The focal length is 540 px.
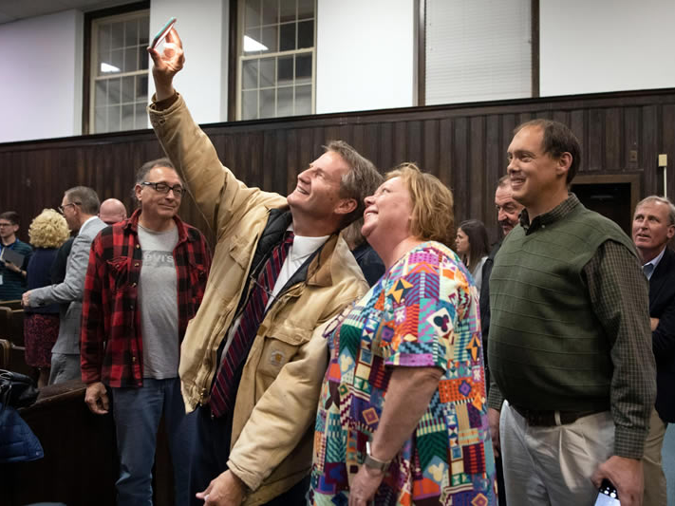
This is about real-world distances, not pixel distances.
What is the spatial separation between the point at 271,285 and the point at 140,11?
819 cm

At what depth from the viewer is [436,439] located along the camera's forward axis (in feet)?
4.03

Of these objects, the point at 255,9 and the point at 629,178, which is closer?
the point at 629,178

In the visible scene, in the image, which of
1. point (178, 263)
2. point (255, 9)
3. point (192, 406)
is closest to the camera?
point (192, 406)

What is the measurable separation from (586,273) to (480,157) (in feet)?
16.7

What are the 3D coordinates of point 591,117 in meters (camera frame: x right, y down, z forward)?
(2.78, -1.48, 5.89)

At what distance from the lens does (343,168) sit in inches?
67.1

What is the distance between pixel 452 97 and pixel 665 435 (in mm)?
4228

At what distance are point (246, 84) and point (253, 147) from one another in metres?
1.02

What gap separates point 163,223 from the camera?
242 cm

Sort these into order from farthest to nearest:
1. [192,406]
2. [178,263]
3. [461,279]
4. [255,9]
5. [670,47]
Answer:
1. [255,9]
2. [670,47]
3. [178,263]
4. [192,406]
5. [461,279]

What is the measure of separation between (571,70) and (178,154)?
5.55m

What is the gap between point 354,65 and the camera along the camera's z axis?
6.81 m

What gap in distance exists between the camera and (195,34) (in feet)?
25.2

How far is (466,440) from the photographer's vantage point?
1.25 metres

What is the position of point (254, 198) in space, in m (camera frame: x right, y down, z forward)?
(-0.28, -0.18, 1.86)

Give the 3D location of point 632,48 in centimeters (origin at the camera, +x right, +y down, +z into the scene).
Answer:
(314, -217, 574)

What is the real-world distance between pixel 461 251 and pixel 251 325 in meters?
2.12

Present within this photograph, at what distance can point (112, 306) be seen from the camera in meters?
2.32

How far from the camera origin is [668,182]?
565cm

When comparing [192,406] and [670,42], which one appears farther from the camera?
[670,42]

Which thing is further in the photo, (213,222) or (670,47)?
(670,47)

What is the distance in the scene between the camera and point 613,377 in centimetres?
146
